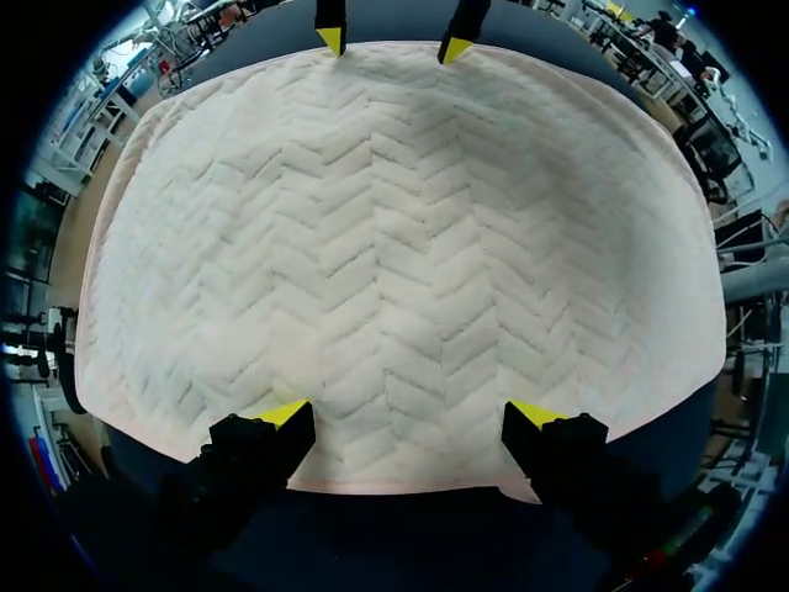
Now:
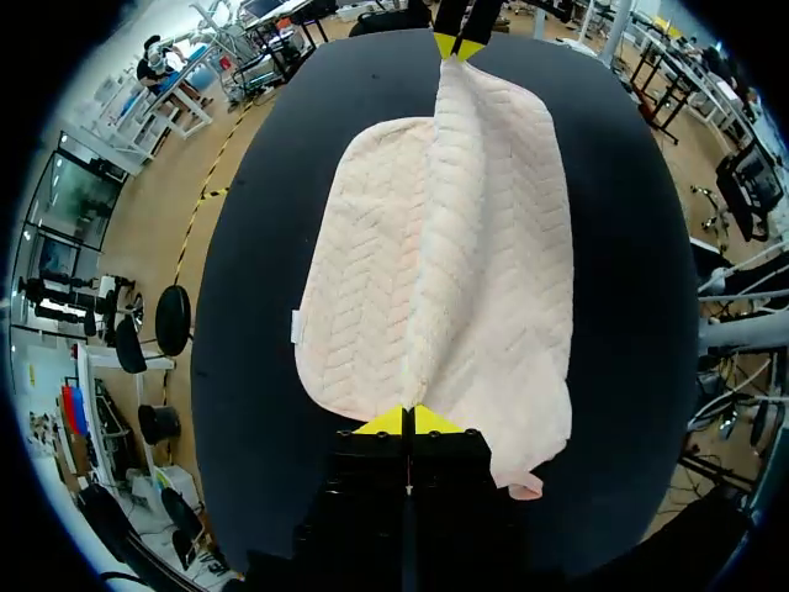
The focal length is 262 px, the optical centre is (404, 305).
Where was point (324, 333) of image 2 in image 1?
[241, 326]
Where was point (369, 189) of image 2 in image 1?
[312, 99]
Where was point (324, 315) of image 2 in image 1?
[239, 292]
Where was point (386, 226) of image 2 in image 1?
[340, 136]
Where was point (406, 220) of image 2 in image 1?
[372, 126]
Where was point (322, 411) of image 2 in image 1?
hidden
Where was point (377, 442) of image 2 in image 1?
on the gripper
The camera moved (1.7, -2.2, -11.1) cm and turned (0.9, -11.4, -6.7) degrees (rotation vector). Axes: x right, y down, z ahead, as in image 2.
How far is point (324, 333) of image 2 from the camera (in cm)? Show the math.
Same point in image 1: (241, 326)
Lens distortion: too large to triangulate
Estimated depth ≈ 23.3 cm
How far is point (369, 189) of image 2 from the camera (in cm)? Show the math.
Same point in image 1: (312, 99)
Lens distortion: too large to triangulate
Estimated depth ≈ 24.7 cm
